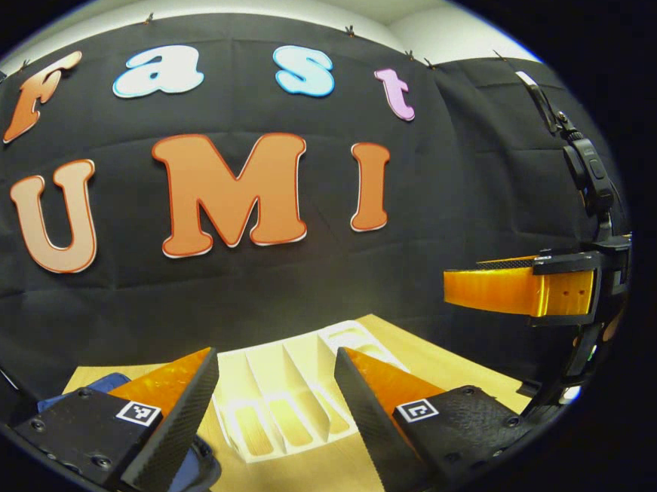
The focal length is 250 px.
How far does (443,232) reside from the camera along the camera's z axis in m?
1.02

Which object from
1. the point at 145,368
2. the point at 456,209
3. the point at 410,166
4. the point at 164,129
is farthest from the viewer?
the point at 456,209

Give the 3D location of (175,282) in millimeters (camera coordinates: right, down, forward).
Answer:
(-379, 106, 508)

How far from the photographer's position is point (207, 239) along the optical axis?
521 millimetres

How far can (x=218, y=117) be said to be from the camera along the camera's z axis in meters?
0.48

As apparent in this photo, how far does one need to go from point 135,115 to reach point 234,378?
0.75 metres

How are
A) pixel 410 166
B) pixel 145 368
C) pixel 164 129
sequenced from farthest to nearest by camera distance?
pixel 410 166
pixel 145 368
pixel 164 129

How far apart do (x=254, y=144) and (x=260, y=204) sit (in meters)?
0.18

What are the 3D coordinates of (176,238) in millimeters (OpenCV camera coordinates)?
(-349, -23, 479)

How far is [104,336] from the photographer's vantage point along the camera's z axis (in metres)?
0.42

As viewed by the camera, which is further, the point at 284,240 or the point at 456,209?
the point at 456,209

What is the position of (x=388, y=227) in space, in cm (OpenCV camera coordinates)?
(21.5, -7.2, 83.2)

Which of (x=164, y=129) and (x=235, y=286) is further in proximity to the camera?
(x=235, y=286)

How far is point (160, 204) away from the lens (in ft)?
1.46

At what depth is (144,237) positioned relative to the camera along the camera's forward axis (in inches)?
17.23

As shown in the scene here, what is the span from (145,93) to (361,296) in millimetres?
951

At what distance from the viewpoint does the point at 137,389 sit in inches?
2.48

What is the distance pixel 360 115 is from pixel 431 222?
552 mm

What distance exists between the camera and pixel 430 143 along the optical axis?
907 mm

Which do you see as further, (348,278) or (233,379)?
(348,278)

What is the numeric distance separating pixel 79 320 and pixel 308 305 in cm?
71.0

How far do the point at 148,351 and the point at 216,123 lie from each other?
2.531 ft

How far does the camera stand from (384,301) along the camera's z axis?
88.2 cm
